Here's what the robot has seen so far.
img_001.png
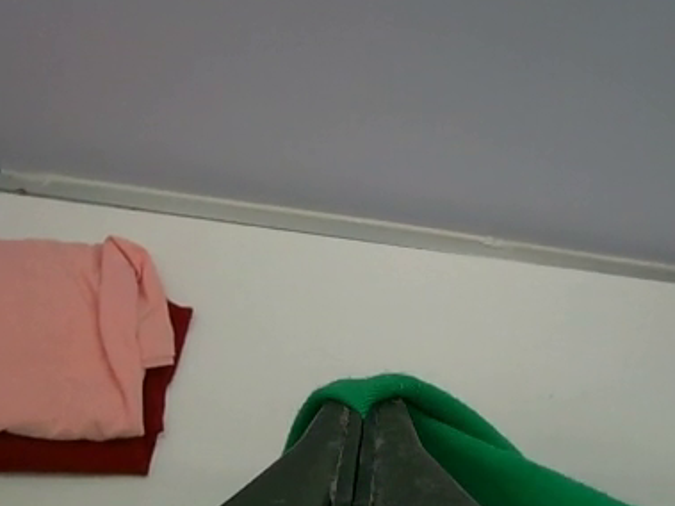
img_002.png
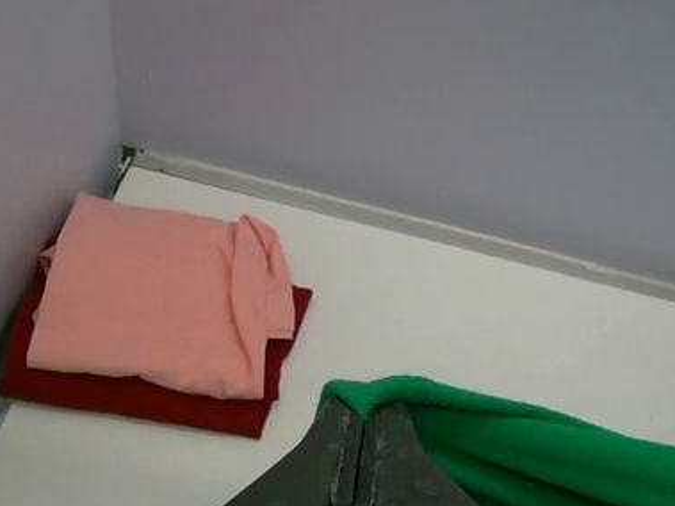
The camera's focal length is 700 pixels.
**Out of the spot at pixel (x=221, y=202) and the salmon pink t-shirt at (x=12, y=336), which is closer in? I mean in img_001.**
The salmon pink t-shirt at (x=12, y=336) is in front.

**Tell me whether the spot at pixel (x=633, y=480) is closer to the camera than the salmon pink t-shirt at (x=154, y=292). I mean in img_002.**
yes

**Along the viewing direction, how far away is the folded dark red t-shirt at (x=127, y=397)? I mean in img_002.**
I'd estimate 63.0 cm.

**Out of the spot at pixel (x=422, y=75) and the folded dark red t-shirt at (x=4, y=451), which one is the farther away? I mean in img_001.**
That's the spot at pixel (x=422, y=75).

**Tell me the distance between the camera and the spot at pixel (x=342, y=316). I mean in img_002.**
I'd say 76.4 cm.

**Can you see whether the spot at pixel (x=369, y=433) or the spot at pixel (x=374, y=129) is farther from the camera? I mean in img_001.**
It's the spot at pixel (x=374, y=129).

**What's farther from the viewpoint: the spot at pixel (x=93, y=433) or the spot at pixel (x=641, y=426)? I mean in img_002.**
Looks like the spot at pixel (x=641, y=426).

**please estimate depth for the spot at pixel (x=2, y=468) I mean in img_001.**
The camera is 60.4 cm from the spot at pixel (x=2, y=468).

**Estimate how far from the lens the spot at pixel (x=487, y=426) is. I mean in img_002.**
Approximately 14.1 cm.

